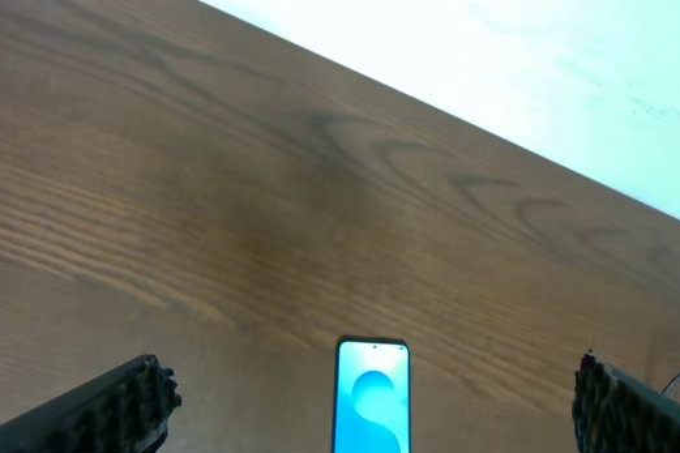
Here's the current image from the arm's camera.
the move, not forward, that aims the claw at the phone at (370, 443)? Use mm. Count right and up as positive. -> (-7, -266)
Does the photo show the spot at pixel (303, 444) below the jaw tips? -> yes
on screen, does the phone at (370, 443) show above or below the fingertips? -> below
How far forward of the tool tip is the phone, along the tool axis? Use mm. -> 191
